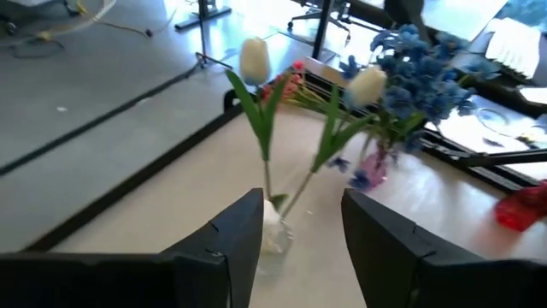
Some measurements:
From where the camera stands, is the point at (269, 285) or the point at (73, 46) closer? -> The point at (269, 285)
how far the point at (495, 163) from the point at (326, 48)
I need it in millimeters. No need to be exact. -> About 2117 mm
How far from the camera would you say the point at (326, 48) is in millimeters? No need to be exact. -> About 2470 mm
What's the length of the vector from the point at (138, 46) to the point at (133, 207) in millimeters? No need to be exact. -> About 2363 mm
